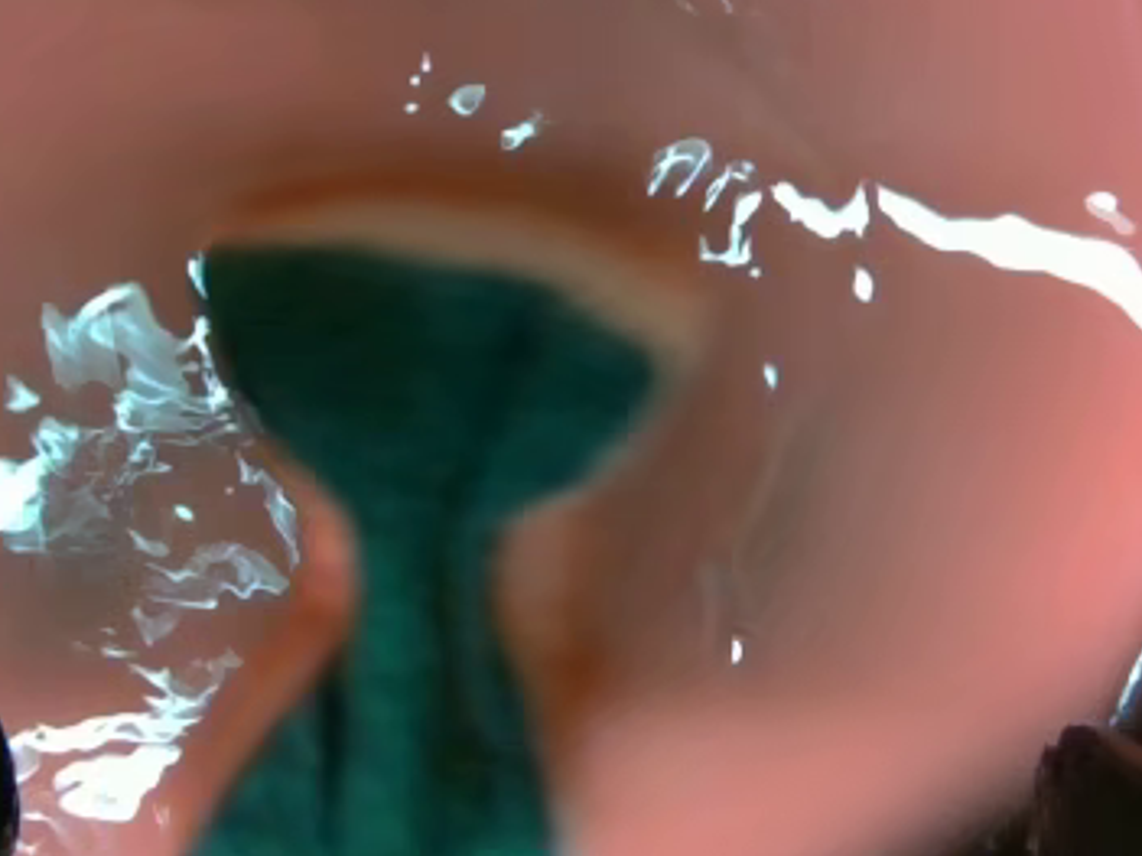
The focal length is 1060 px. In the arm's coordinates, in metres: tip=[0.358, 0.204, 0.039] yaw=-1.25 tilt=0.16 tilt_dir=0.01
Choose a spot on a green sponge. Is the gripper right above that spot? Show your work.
Green sponge: at (434, 379)
Spot straight below the gripper: (504, 579)
Offset right in the picture ≈ -0.008 m
Offset up in the picture ≈ 0.026 m
Picture right, in the arm's axes = (cos(yaw), sin(yaw)) = (cos(-1.25), sin(-1.25)) = (0.315, -0.949)
Picture up, in the arm's axes = (-sin(yaw), cos(yaw)) = (0.949, 0.315)
Move = offset right × picture right + offset up × picture up = -0.008 × (0.315, -0.949) + 0.026 × (0.949, 0.315) = (0.022, 0.016) m
Target = tip + move = (0.358, 0.204) + (0.022, 0.016) = (0.380, 0.220) m
Distance to move = √(0.022² + 0.016²) = 0.027 m
Lined up (within 0.02 m)? 0.027 ≥ 0.02, so no
